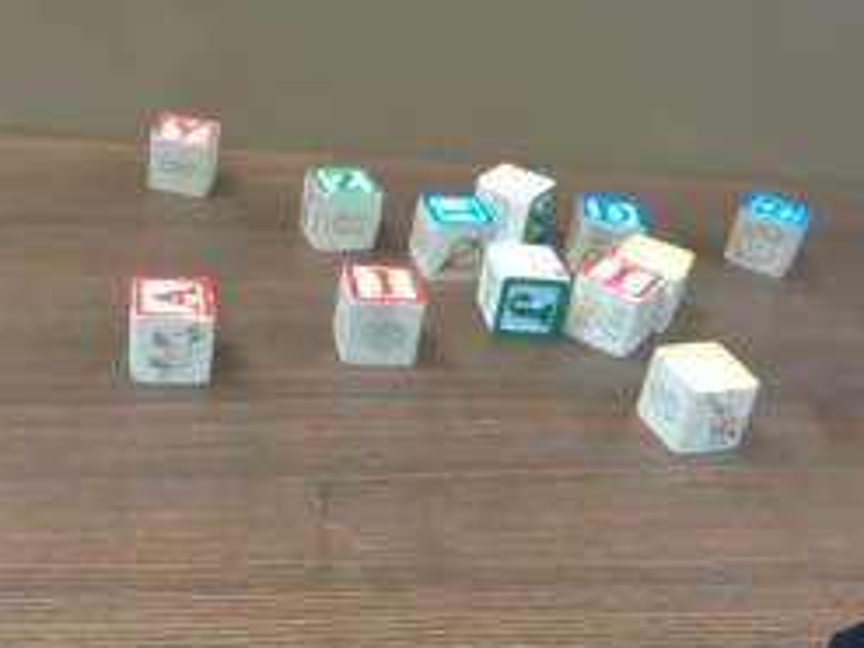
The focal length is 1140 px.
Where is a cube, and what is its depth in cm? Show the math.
Position in the image: (697, 397)
Endpoints: (678, 454), (715, 344)
Size in the image = √((715 - 678)² + (454 - 344)²) = 116 px
True size ≈ 4.4 cm
Distance from the camera = focal length · true size / size in the image = 1140 · 4.4 / 116 = 43.2 cm
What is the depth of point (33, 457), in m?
0.38
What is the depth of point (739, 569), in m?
0.38
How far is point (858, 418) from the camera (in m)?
0.47
